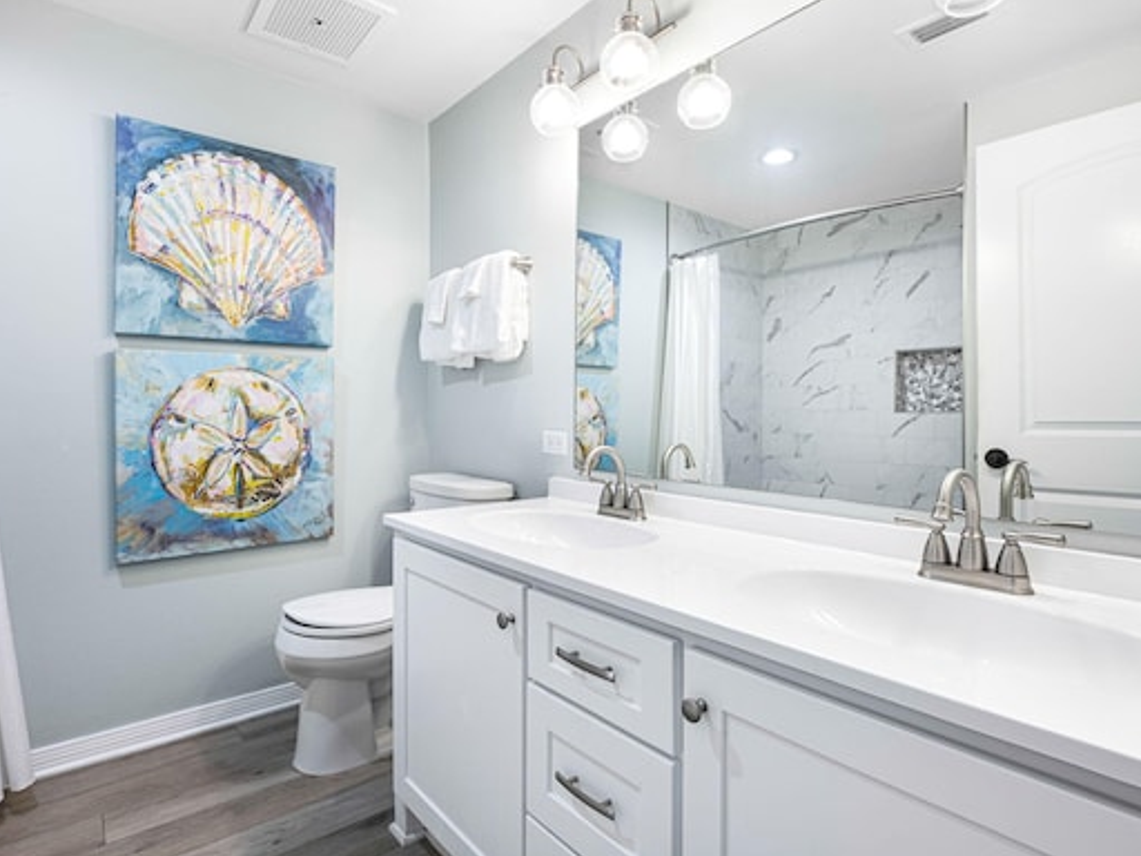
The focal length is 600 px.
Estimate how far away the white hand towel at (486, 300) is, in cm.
205.1
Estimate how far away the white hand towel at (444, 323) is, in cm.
228.9
